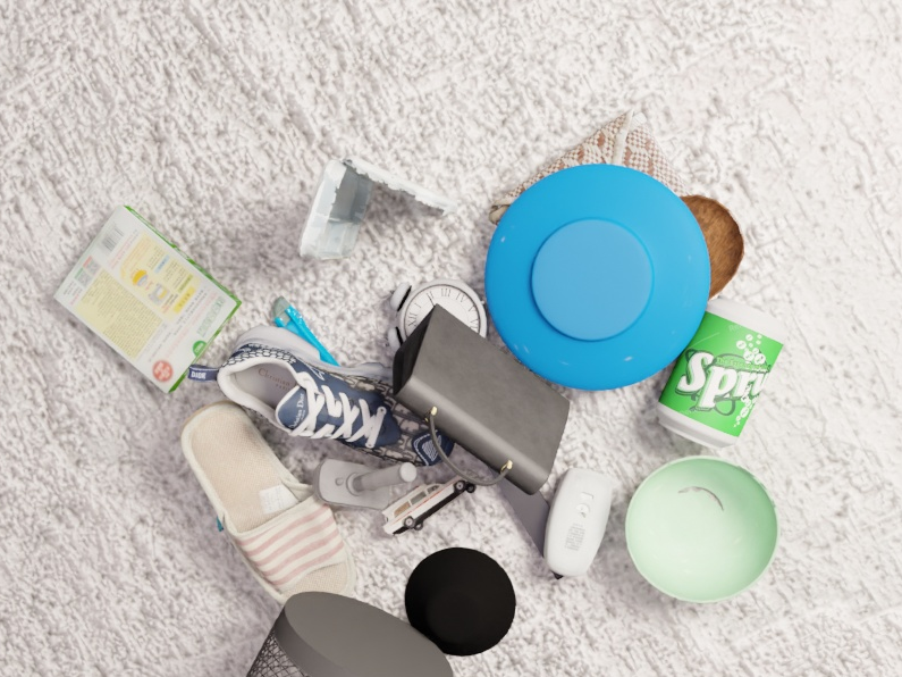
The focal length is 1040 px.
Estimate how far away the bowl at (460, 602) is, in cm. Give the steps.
Edges: (404, 602), (516, 602)
Physical size across the line of sight: about 12.0 cm
Size in pixels = 516 - 404 = 112 px
Depth = focal length * physical size / size in pixels = 1040 * 12.0 / 112 = 111.4 cm
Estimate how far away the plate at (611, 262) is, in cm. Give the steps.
Edges: (484, 277), (711, 277)
Physical size across the line of sight: about 22.4 cm
Size in pixels = 711 - 484 = 227 px
Depth = focal length * physical size / size in pixels = 1040 * 22.4 / 227 = 102.6 cm
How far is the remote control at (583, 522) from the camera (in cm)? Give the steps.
Edges: (588, 469), (564, 577)
Physical size across the line of sight: about 11.6 cm
Size in pixels = sqrt((588 - 564)^2 + (577 - 469)^2) = 111 px
Depth = focal length * physical size / size in pixels = 1040 * 11.6 / 111 = 108.7 cm
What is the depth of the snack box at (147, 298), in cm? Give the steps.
Edges: (86, 248), (205, 349)
Physical size across the line of sight: about 17.2 cm
Size in pixels = sqrt((205 - 86)^2 + (349 - 248)^2) = 156 px
Depth = focal length * physical size / size in pixels = 1040 * 17.2 / 156 = 114.7 cm
